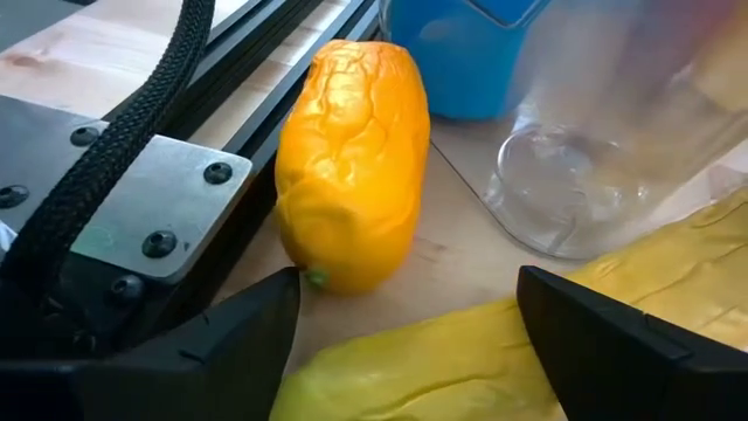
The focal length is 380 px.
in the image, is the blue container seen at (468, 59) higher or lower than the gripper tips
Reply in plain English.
The blue container seen at (468, 59) is higher in the image.
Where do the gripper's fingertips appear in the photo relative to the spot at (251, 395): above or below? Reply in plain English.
The gripper's fingertips appear above the spot at (251, 395) in the photo.
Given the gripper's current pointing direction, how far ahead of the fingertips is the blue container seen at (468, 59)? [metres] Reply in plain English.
For the fingertips to be even with the blue container, the arm must advance 0.076 m.
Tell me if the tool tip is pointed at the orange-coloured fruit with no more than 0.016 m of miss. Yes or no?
No.
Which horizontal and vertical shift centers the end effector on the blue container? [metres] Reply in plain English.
Getting the TCP in line with the blue container takes 0.028 m right and 0.062 m up.
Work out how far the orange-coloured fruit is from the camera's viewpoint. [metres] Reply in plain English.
The camera sees the orange-coloured fruit at a depth of 0.099 m.
